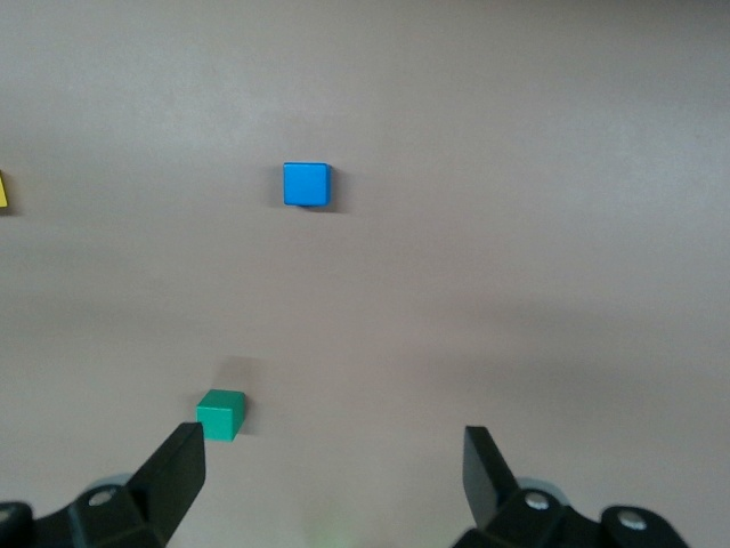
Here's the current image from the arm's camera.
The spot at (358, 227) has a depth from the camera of 57.3 cm.
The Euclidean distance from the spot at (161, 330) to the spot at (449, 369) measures 40.4 cm.
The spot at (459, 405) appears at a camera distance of 62.0 cm.
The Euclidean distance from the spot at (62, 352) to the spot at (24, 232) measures 17.3 cm.
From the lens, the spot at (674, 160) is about 54.3 cm away.
